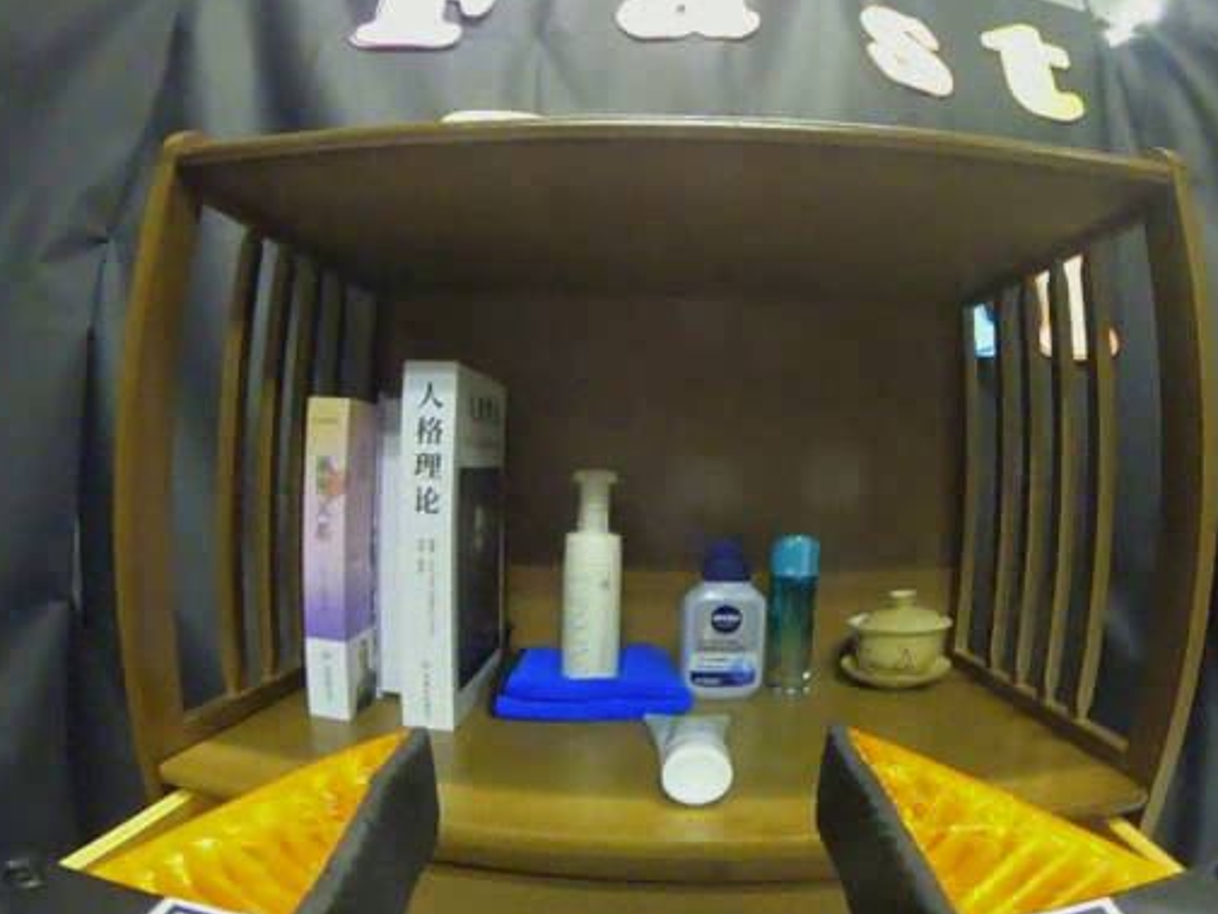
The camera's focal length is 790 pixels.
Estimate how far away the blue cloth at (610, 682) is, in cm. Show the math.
Real size ≈ 12.3 cm
Endpoints: (502, 685), (680, 681)
Size in pixels = √((680 - 502)² + (685 - 681)²) = 178 px
Distance from the camera = focal length × real size / size in pixels = 790 × 12.3 / 178 = 54.6 cm
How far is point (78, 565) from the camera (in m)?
0.751
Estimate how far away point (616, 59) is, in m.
1.103
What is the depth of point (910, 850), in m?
0.097
